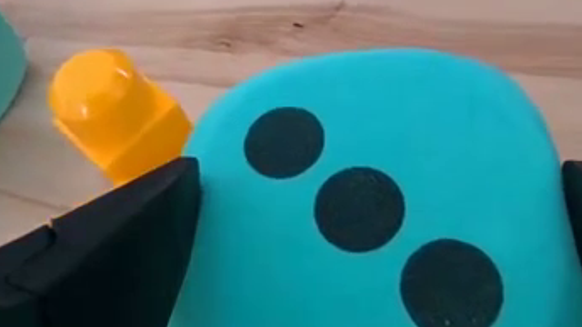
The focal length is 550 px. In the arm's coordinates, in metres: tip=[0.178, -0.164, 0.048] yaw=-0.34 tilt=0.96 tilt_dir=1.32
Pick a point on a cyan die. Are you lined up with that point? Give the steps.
Cyan die: pixel (373, 212)
Spot straight below the gripper: (382, 181)
Error right in the image ≈ -0.002 m
Error up in the image ≈ -0.010 m
Image right, in the arm's axes = (cos(yaw), sin(yaw)) = (cos(-0.34), sin(-0.34)) = (0.943, -0.333)
Image up, in the arm's axes = (-sin(yaw), cos(yaw)) = (0.333, 0.943)
Move = error right × image right + error up × image up = -0.002 × (0.943, -0.333) + (-0.010) × (0.333, 0.943) = (-0.005, -0.009) m
New position = tip + move = (0.178, -0.164) + (-0.005, -0.009) = (0.173, -0.173) m
Length of the move = √((-0.005)² + (-0.009)²) = 0.010 m
Lined up (within 0.02 m)? 0.010 < 0.02, so yes
